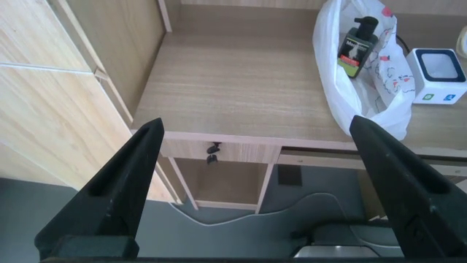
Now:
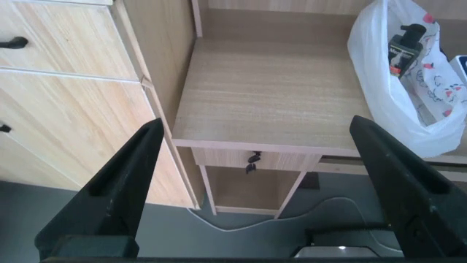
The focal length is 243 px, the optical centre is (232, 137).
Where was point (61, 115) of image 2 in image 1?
[27, 107]
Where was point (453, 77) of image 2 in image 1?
[405, 69]
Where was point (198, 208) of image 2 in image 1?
[180, 203]
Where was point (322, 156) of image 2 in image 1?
[283, 147]
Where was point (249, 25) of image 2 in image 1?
[219, 20]
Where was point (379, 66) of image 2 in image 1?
[328, 58]
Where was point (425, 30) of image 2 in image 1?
[377, 22]
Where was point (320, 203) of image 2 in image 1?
[302, 198]
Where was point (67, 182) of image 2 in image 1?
[49, 176]
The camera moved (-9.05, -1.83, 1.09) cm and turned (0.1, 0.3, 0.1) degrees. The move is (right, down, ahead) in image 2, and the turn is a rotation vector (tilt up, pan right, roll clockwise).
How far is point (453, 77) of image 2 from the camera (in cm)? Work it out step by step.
Match in image 1: (405, 69)
Lens distortion: small
With the camera's turn undone = (405, 69) rotated by (-0.1, -0.3, -0.1) degrees = (403, 69)
Disparity in x = 403 - 453 = -50 px
Pixels from centre = 403 - 232 = 171 px
Depth = (focal length * move right - pixels from centre * move ahead) / disparity = (243 * (-9.05) - 171 * 1.09) / (-50) = (-2199.15 - 186.39) / (-50) = -2385.54 / (-50) = 47.7 cm
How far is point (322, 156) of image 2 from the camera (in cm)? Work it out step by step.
Match in image 1: (283, 147)
Lens distortion: small
With the camera's turn undone = (283, 147) rotated by (-0.1, -0.3, -0.1) degrees = (282, 147)
Disparity in x = 282 - 322 = -40 px
Pixels from centre = 282 - 232 = 50 px
Depth = (focal length * move right - pixels from centre * move ahead) / disparity = (243 * (-9.05) - 50 * 1.09) / (-40) = (-2199.15 - 54.5) / (-40) = -2253.65 / (-40) = 56.3 cm
